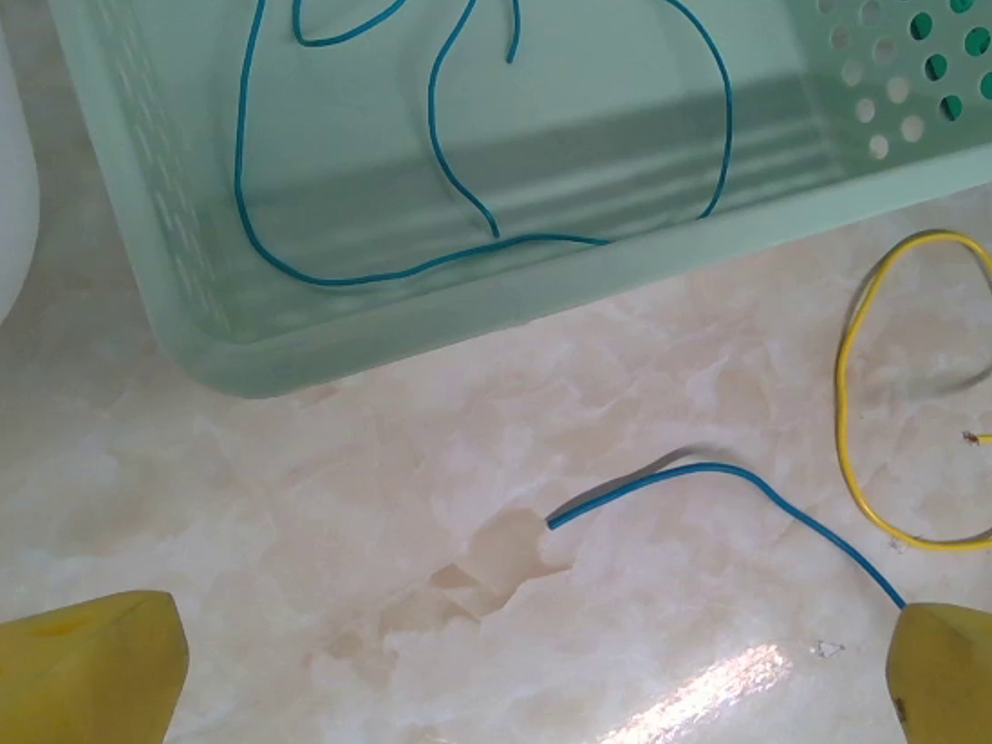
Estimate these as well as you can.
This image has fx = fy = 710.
> State whether the pale mint perforated plastic basket at x=875, y=111 appears left or right of the gripper.
A: right
B: left
A
> Tool tip moves 6 inches along its heading. Still short of the pale mint perforated plastic basket at x=875, y=111 afterwards?
A: No
B: Yes
B
> In the picture from the camera on the wrist, what's the up/down difference between the pale mint perforated plastic basket at x=875, y=111 and the gripper's direction line?
A: down 1.8 inches
B: up 1.8 inches
B
